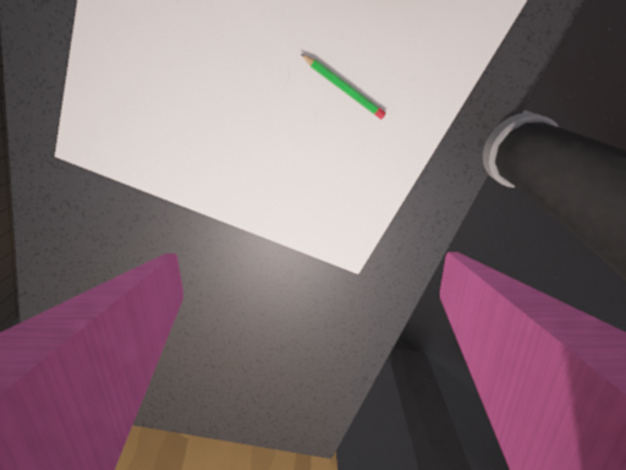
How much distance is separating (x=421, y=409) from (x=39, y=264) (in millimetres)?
1322

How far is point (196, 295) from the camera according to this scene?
0.571m

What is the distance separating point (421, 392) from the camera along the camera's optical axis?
4.808ft

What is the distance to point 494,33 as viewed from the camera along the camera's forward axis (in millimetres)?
411

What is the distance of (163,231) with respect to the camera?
51.9 cm

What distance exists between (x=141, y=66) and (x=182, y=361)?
464 millimetres

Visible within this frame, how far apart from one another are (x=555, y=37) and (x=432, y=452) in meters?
1.268

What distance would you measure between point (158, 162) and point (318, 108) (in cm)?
21.5

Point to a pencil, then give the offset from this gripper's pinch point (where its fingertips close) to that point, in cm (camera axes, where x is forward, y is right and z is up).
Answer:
[344, 87], offset (29.8, 3.6, 18.3)

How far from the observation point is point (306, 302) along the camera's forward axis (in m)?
0.582

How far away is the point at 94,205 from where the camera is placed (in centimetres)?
49.8

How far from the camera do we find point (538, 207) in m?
1.358

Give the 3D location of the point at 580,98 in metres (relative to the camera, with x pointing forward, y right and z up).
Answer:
(1.182, 0.857, 0.437)

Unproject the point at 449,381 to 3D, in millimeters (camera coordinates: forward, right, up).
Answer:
(1778, 658, -705)

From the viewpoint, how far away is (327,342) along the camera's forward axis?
24.48 inches

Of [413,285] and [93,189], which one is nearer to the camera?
[93,189]

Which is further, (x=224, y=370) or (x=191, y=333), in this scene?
(x=224, y=370)

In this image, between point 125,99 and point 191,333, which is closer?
point 125,99
